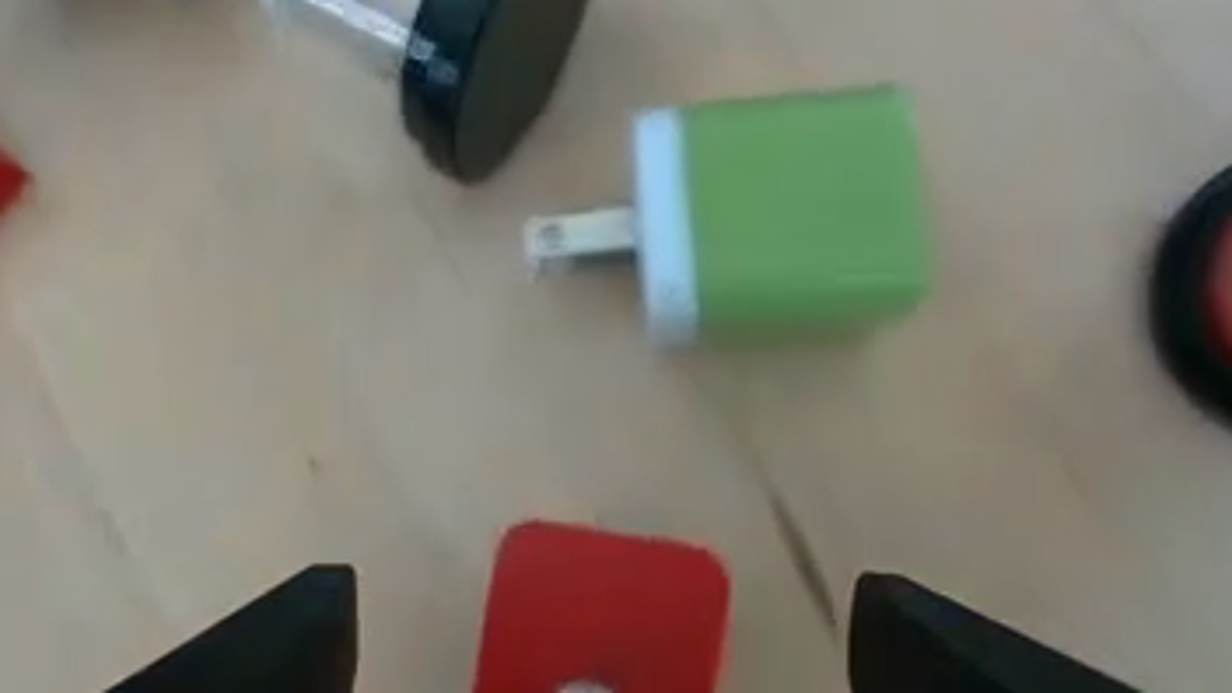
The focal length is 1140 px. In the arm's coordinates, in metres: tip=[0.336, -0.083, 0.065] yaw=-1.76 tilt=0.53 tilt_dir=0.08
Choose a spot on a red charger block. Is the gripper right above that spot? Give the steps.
Red charger block: at (610, 603)
Spot straight below the gripper: (610, 616)
Offset right in the picture ≈ 0.000 m
Offset up in the picture ≈ 0.001 m
Picture right, in the arm's axes = (cos(yaw), sin(yaw)) = (cos(-1.76), sin(-1.76)) = (-0.188, -0.982)
Picture up, in the arm's axes = (-sin(yaw), cos(yaw)) = (0.982, -0.188)
Move = offset right * picture right + offset up * picture up = 0.000 * (-0.188, -0.982) + 0.001 * (0.982, -0.188) = (0.001, 0.000) m
Target = tip + move = (0.336, -0.083) + (0.001, 0.000) = (0.337, -0.083) m
Length of the move = sqrt(0.001^2 + 0.000^2) = 0.001 m
Lined up (within 0.02 m)? 0.001 < 0.02, so yes
